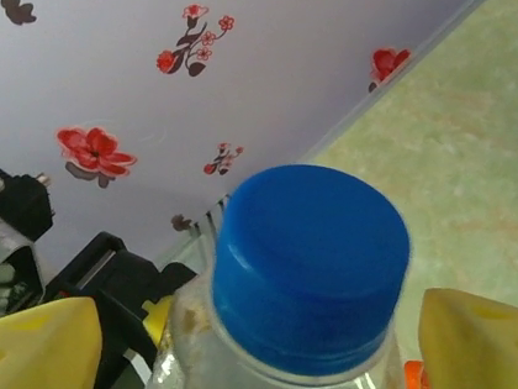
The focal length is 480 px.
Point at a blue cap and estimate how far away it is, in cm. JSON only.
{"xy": [313, 247], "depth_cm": 6.9}
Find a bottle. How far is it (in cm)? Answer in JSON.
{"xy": [278, 336], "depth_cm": 6.9}
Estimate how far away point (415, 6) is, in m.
0.683
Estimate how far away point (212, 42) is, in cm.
63.7
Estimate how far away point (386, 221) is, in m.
0.073
